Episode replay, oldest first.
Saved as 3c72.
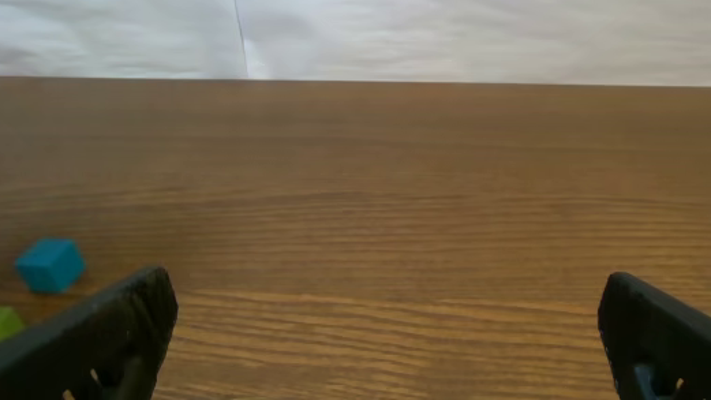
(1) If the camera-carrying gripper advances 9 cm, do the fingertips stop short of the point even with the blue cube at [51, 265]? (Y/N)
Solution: Y.
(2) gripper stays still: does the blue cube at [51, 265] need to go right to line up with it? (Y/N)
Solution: Y.
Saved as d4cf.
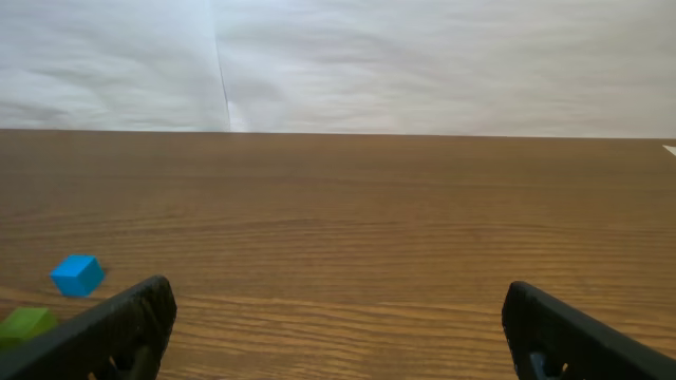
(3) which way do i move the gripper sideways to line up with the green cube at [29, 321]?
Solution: left
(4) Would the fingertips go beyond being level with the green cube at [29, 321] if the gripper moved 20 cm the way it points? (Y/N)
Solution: Y.
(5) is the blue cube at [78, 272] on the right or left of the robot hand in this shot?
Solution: left
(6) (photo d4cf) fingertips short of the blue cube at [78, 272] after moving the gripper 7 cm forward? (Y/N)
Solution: Y.
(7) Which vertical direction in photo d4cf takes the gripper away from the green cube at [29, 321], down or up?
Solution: up
